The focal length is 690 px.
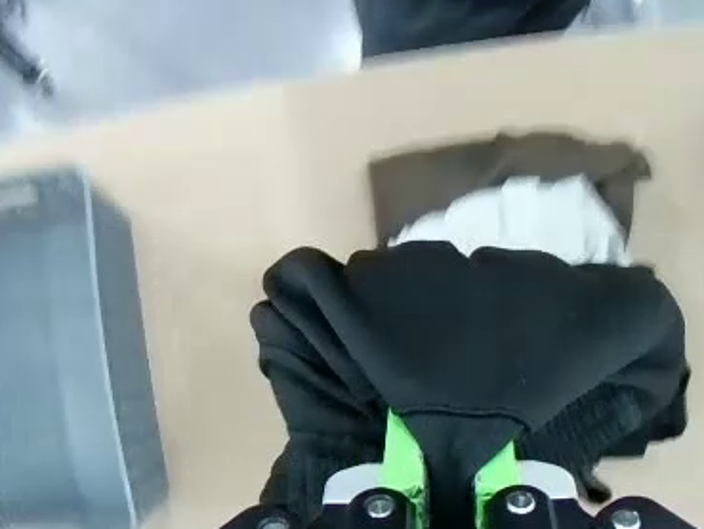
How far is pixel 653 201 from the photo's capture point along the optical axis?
0.637m

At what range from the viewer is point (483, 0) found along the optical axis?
720 mm

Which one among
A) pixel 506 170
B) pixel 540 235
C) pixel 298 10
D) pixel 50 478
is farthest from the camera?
pixel 298 10

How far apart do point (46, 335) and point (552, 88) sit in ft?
1.839

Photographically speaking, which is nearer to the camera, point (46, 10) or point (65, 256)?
point (65, 256)

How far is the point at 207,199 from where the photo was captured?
653 millimetres

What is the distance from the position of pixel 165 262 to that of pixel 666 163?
0.507m

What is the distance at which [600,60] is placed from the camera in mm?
651

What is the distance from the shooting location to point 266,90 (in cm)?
66.0

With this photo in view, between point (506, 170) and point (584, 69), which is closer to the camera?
point (506, 170)

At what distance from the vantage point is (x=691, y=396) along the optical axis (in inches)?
24.30

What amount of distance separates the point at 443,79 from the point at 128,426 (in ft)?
1.426

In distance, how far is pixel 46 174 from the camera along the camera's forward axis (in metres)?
0.534

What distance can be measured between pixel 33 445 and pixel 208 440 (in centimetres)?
18.7

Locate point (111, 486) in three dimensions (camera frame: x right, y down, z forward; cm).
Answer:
(-23.8, 21.7, 62.5)

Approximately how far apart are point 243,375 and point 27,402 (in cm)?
22.8

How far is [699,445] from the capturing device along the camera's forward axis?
0.612 metres

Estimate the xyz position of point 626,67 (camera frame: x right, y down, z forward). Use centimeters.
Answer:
(28.1, -20.2, 64.9)

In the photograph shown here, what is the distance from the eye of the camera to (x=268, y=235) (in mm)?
647

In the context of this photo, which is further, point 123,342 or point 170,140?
point 170,140

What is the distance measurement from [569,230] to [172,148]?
1.261ft

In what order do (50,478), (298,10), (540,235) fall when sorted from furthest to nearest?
1. (298,10)
2. (50,478)
3. (540,235)

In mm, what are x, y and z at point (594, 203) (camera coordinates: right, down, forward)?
(200, -49, 545)
